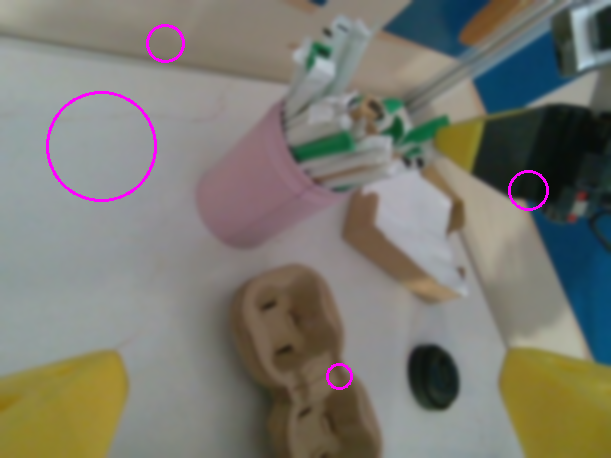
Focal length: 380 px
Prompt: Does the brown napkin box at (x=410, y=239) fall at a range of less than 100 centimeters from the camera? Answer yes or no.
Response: yes

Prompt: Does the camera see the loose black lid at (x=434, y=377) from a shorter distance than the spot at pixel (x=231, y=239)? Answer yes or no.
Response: no

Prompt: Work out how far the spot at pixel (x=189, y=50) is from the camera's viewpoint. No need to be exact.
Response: 45 centimeters

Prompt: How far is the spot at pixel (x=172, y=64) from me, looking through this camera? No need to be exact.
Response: 45 centimeters

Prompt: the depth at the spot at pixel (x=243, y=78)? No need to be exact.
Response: 52 centimeters

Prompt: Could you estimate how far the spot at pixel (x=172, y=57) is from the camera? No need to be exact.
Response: 45 centimeters

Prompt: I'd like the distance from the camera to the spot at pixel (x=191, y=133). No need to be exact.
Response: 43 centimeters

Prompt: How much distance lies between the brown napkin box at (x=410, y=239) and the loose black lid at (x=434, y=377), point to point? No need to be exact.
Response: 20 centimeters

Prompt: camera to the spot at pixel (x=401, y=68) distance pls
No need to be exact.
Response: 67 centimeters

